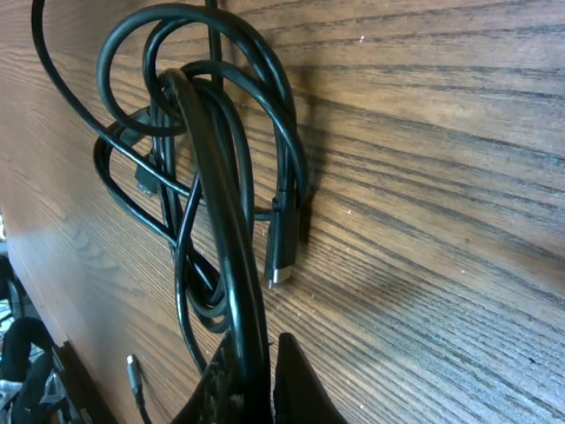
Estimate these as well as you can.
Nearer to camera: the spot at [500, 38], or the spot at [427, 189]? the spot at [500, 38]
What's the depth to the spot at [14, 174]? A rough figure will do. approximately 568 mm
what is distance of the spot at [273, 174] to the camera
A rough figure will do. approximately 159 mm
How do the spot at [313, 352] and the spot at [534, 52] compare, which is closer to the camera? the spot at [534, 52]
